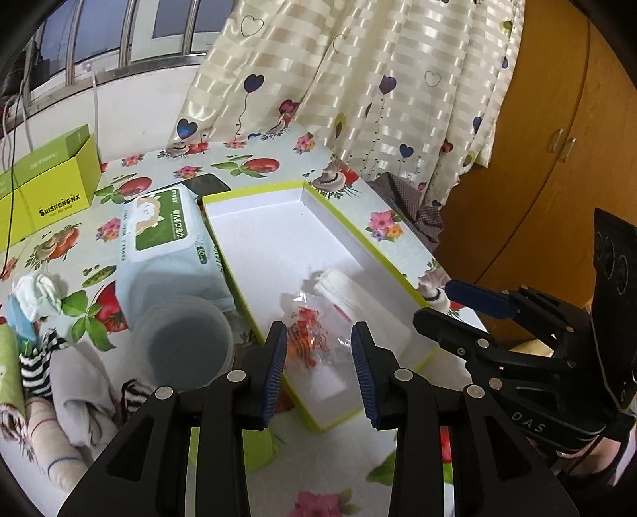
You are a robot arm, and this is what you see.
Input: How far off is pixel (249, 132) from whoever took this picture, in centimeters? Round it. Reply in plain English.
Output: Looking through the camera, pixel (249, 132) is about 50 centimeters away.
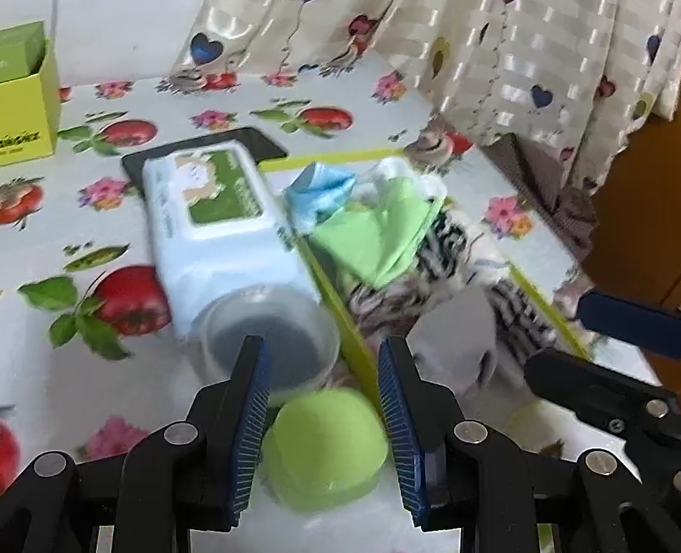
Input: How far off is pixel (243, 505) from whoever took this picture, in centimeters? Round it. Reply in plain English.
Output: Looking through the camera, pixel (243, 505) is about 8 centimeters away.
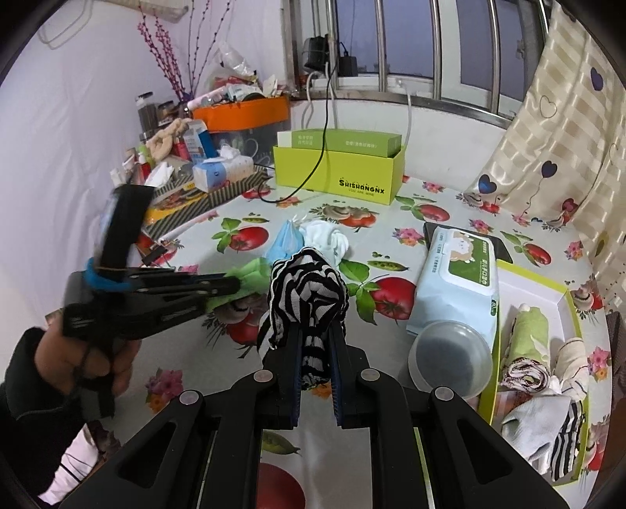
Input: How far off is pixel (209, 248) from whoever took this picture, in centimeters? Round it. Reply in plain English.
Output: Looking through the camera, pixel (209, 248) is about 37 centimeters away.
